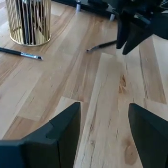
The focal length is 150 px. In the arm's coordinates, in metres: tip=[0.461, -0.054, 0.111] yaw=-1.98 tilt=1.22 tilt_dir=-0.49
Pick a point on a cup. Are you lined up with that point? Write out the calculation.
Cup: at (28, 21)
Where the gripper would land, going straight down: (82, 166)
Error right in the image ≈ -0.122 m
Error up in the image ≈ 0.209 m
Image right, in the arm's axes = (cos(yaw), sin(yaw)) = (cos(-1.98), sin(-1.98)) = (-0.398, -0.917)
Image up, in the arm's axes = (-sin(yaw), cos(yaw)) = (0.917, -0.398)
Move = error right · image right + error up · image up = -0.122 · (-0.398, -0.917) + 0.209 · (0.917, -0.398) = (0.240, 0.029) m
New position = tip + move = (0.461, -0.054) + (0.240, 0.029) = (0.701, -0.025) m
Distance to move = √(0.240² + 0.029²) = 0.242 m
Lined up (within 0.02 m)? 0.242 ≥ 0.02, so no
